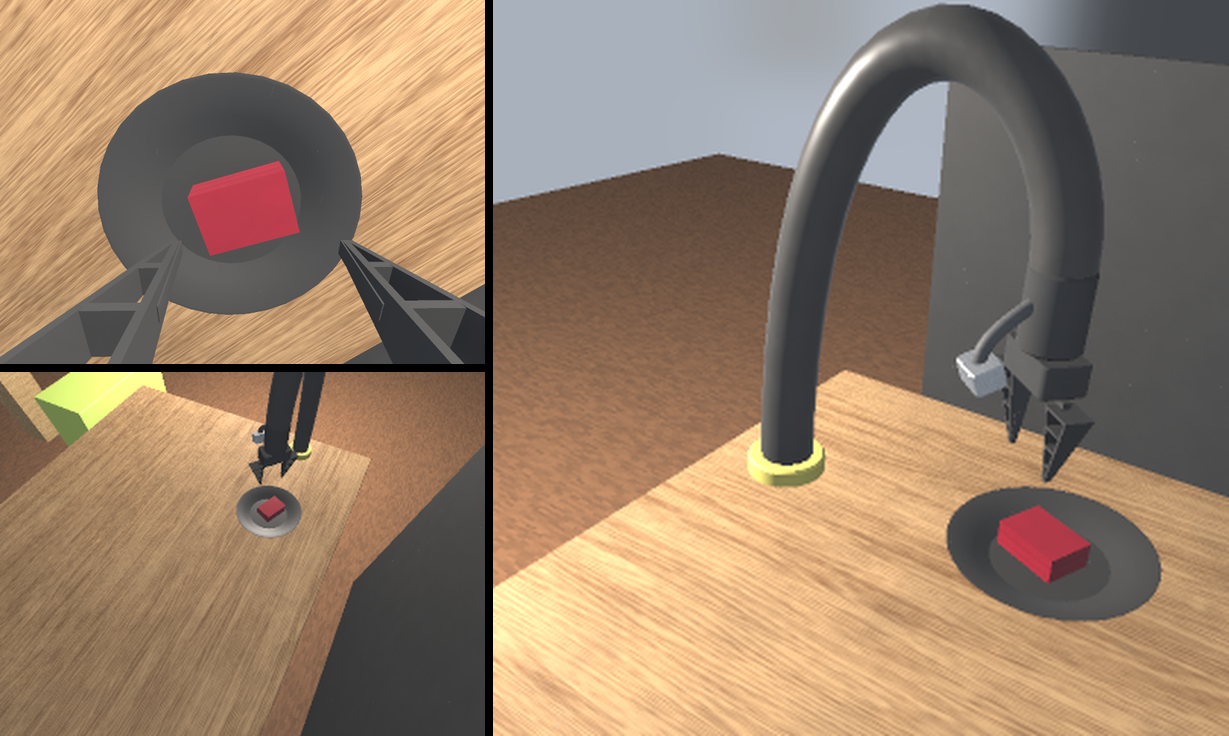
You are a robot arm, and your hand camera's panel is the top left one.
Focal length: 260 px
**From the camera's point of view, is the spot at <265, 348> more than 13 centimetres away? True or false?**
true

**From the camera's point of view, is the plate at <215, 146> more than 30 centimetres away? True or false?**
false

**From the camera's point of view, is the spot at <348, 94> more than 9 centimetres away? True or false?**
true

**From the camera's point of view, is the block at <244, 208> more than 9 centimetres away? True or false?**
true

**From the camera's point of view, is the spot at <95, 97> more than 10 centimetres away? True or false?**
true

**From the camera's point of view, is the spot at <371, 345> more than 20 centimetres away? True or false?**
true

